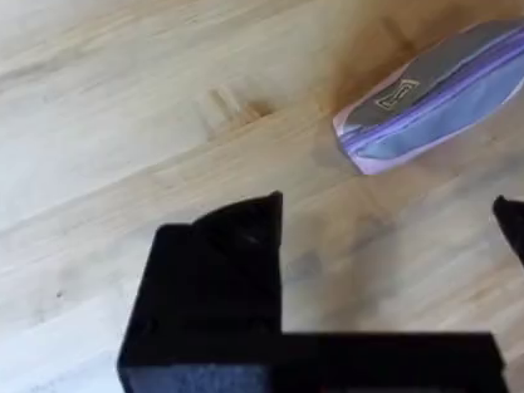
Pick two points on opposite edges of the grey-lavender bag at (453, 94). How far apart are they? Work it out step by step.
Real span ≈ 7.8 cm
Opposite edges: (428, 50), (470, 124)
Span in pixels = √((470 − 428)² + (124 − 50)²) = 85 px
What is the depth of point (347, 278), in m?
0.44
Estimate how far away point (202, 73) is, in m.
0.44
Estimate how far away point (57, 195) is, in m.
0.41
